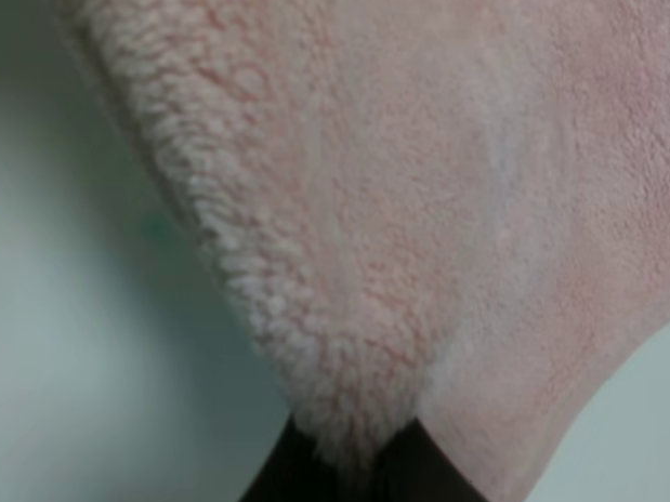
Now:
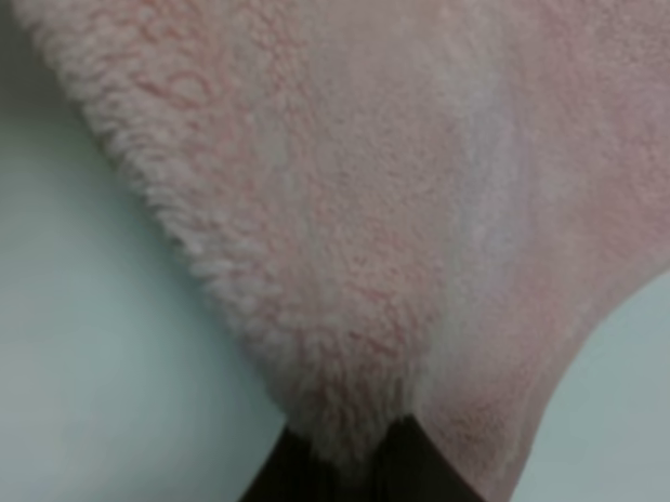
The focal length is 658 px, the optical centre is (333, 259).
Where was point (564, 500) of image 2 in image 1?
out of view
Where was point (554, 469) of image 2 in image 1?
out of view
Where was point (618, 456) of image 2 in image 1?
out of view
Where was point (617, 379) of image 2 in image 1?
out of view
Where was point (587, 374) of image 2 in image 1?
out of view
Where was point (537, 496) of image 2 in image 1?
out of view
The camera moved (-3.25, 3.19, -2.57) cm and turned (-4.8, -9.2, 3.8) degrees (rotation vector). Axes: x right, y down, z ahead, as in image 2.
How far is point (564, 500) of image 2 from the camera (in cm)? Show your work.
In image 1: out of view, so can't triangulate
Depth ≈ 31.4 cm
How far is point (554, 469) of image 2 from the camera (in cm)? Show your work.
In image 1: out of view, so can't triangulate
Depth ≈ 30.7 cm
